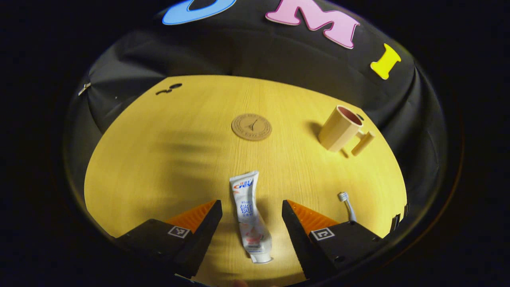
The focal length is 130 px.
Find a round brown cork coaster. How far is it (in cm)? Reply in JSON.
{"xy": [252, 128], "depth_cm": 28.5}
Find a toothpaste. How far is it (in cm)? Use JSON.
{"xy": [255, 235], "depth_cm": 13.8}
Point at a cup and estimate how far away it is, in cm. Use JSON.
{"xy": [342, 126], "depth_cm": 22.6}
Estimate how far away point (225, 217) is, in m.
0.161
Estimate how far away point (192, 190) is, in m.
0.176
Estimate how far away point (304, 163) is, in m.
0.250
